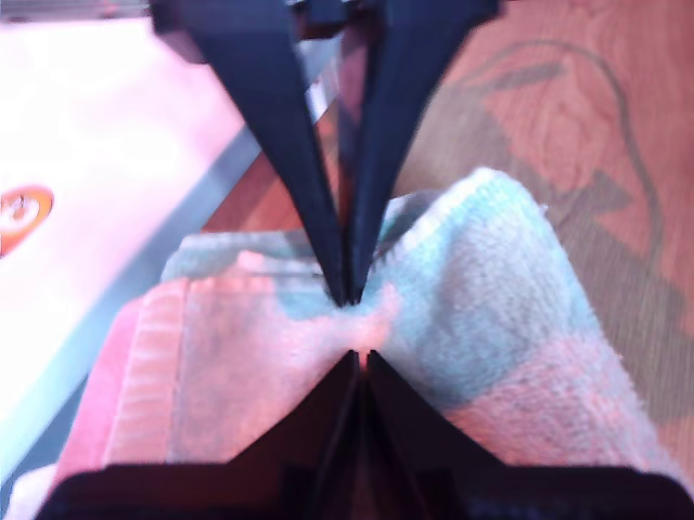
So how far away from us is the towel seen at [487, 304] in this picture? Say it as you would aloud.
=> Five inches
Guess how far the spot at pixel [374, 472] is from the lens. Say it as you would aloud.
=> Four inches
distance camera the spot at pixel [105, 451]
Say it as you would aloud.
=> Five inches
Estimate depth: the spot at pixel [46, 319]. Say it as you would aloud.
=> Seven inches
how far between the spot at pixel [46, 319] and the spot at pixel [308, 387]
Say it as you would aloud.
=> Four inches
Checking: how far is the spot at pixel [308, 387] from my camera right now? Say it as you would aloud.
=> Five inches
